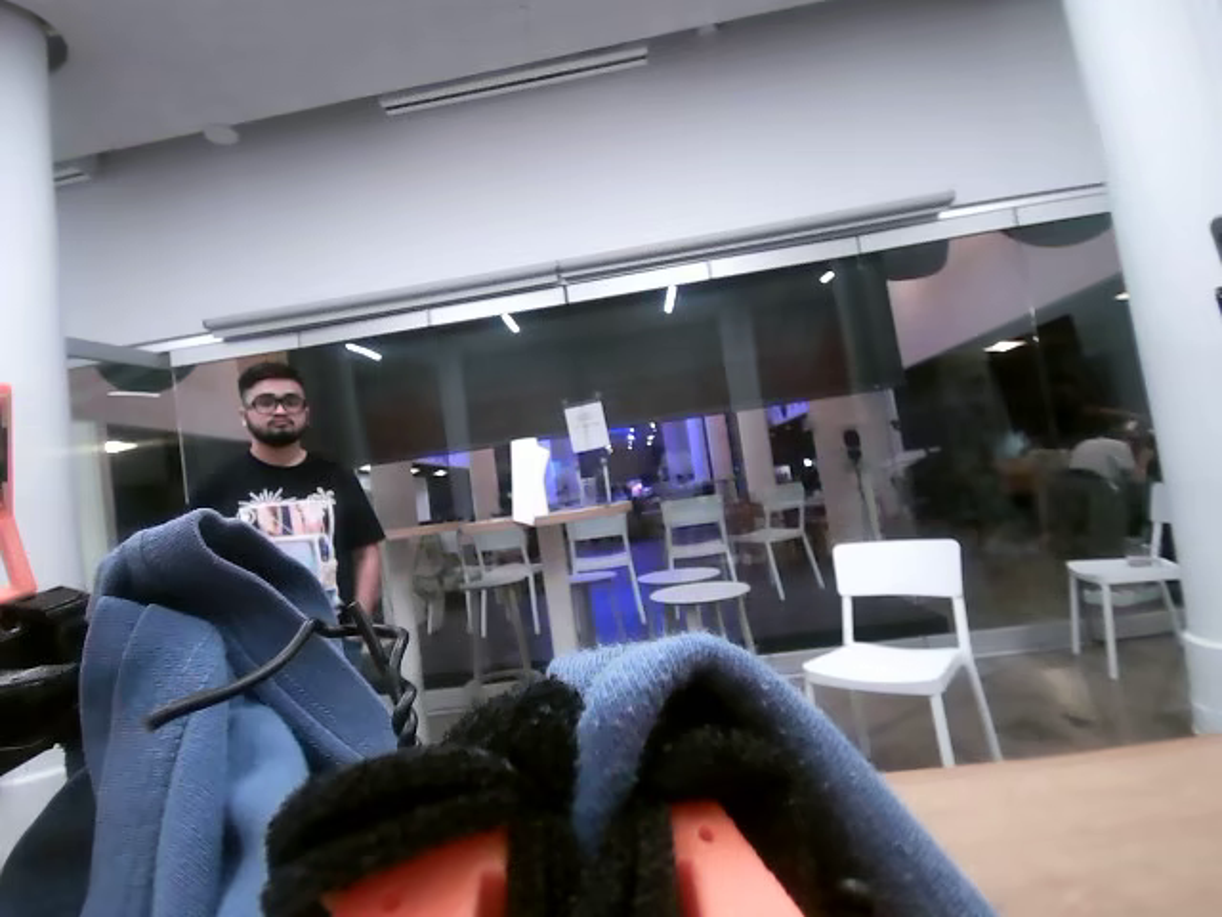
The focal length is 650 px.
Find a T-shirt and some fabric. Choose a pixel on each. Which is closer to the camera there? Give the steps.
T-shirt: pixel (312, 507), depth ≈ 161.2 cm
Fabric: pixel (201, 600), depth ≈ 17.9 cm
Comparison: 17.9 < 161.2
Answer: fabric
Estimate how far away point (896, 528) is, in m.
3.09
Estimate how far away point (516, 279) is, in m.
2.96
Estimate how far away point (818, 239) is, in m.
2.90
